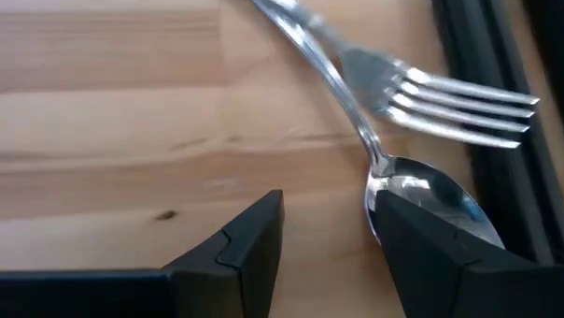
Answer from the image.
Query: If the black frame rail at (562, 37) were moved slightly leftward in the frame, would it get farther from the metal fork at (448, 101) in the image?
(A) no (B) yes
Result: (A) no
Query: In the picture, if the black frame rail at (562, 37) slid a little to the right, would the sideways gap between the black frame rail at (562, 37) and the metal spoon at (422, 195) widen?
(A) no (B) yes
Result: (B) yes
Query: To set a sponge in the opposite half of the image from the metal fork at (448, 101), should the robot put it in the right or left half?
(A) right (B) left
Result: (B) left
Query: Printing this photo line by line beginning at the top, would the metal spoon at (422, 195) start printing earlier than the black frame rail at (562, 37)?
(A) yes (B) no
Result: (B) no
